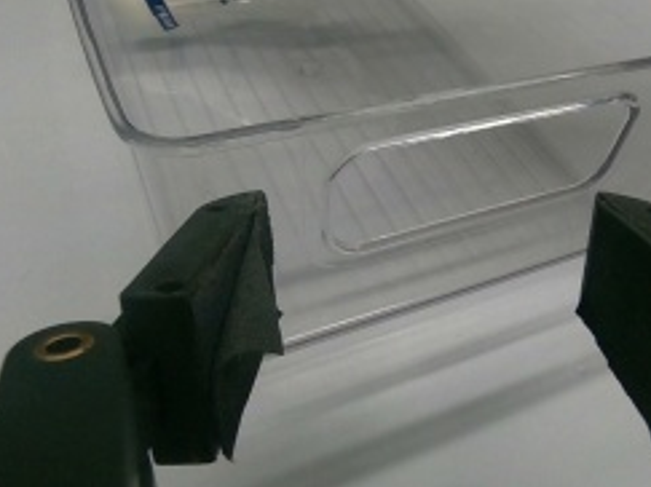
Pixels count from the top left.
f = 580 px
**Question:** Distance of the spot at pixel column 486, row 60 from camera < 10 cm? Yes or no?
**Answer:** no

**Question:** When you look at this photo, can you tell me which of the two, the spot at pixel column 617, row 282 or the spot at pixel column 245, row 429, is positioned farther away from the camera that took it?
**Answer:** the spot at pixel column 245, row 429

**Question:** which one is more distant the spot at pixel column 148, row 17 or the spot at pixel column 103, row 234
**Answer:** the spot at pixel column 148, row 17

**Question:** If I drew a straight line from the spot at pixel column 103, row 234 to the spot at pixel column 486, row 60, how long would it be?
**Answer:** 18.9 cm

